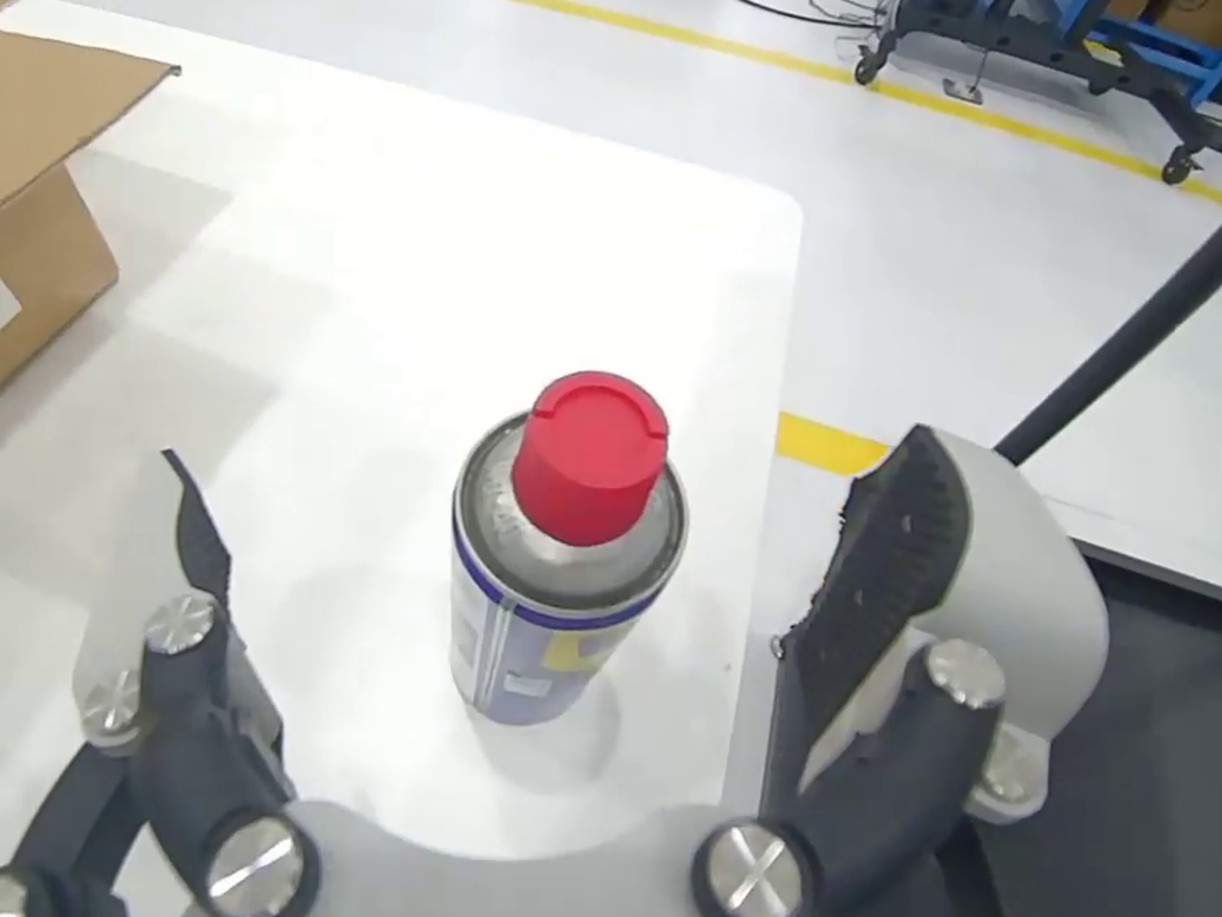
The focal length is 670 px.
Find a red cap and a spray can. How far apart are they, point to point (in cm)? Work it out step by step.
Red cap: at (589, 458), depth ≈ 14.8 cm
Spray can: at (571, 523), depth ≈ 15.8 cm
Gap in the image plane ≈ 1.6 cm
Depth gap = 15.8 - 14.8 = 1.0 cm
Total distance = √(gap in the image plane² + depth gap²) = √(1.6² + 1.0²) = 1.9 cm
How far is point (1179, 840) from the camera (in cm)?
45.9
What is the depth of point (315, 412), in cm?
37.8
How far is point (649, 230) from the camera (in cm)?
48.4
